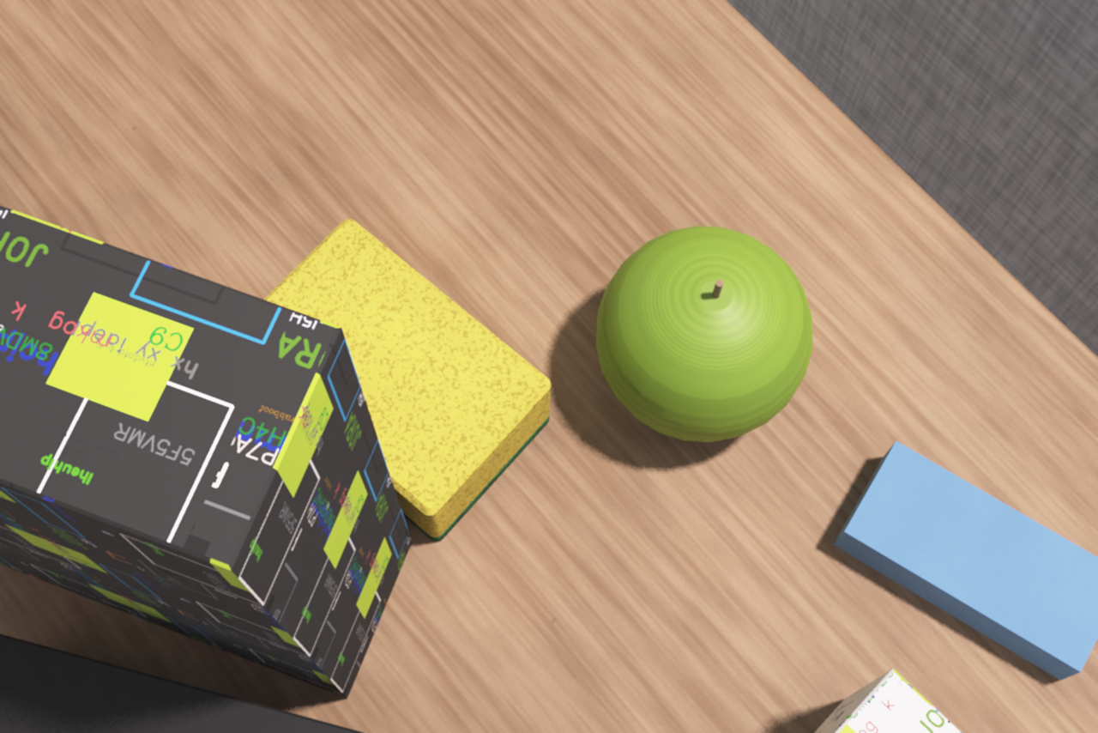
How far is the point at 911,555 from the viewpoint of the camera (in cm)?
49.7

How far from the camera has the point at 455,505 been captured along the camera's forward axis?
1.630 ft

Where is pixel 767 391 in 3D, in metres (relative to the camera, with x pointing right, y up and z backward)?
(0.073, -0.008, -0.481)

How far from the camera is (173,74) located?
0.58 m

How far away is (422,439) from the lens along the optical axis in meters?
0.49

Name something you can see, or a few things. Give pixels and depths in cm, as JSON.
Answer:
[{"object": "sponge", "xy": [422, 375], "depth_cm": 49.4}]

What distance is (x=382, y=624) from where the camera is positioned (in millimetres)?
506

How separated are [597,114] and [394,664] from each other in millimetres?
229

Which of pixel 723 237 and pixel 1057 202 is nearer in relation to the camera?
pixel 723 237

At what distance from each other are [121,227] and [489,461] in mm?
179

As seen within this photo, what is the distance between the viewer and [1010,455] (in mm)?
530

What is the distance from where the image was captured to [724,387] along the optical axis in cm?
47.5

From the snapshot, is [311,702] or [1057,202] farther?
[1057,202]

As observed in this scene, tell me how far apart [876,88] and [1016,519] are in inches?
18.67

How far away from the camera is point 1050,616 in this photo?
0.49 meters

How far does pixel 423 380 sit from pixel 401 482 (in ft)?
0.12

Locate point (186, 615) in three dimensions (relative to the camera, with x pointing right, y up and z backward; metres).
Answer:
(-0.108, -0.074, -0.432)

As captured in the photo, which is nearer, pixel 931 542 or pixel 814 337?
pixel 931 542
